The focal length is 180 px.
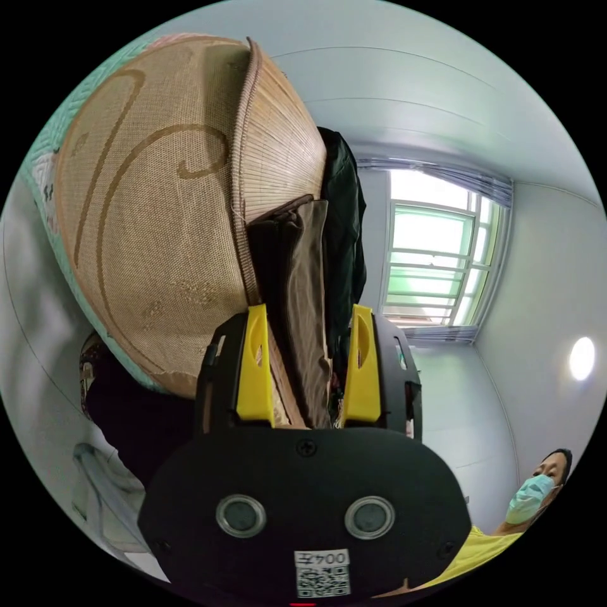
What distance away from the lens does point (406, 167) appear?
1633 millimetres

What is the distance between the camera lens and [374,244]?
2.59 meters

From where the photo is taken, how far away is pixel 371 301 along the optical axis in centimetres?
315.6

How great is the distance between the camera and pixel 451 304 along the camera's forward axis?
2967 millimetres

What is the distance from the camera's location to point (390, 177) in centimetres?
199.0

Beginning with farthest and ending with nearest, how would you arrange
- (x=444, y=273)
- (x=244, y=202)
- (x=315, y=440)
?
(x=444, y=273) → (x=244, y=202) → (x=315, y=440)

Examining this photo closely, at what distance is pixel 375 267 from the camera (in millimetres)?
2797

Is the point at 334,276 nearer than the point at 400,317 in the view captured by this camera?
Yes

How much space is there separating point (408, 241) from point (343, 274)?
247.7 centimetres

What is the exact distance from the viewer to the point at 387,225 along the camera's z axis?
94.14 inches

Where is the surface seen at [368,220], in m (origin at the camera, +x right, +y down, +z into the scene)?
(0.978, -1.333, 2.421)

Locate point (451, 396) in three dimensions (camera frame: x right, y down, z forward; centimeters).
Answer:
(264.4, 157.6, 233.1)

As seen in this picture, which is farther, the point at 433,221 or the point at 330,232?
the point at 433,221

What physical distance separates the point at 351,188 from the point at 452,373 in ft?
12.73

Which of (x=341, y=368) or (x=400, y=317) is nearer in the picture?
(x=341, y=368)

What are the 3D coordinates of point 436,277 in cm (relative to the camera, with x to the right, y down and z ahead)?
(248.6, -58.1, 279.3)

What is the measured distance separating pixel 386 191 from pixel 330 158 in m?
2.34

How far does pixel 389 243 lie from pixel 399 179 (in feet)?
3.34

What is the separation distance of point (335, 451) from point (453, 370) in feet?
13.75

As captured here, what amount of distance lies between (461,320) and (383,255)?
2.46 meters

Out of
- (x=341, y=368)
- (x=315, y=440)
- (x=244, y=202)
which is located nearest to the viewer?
(x=315, y=440)

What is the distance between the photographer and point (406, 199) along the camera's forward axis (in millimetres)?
2110

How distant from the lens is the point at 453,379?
2.57m
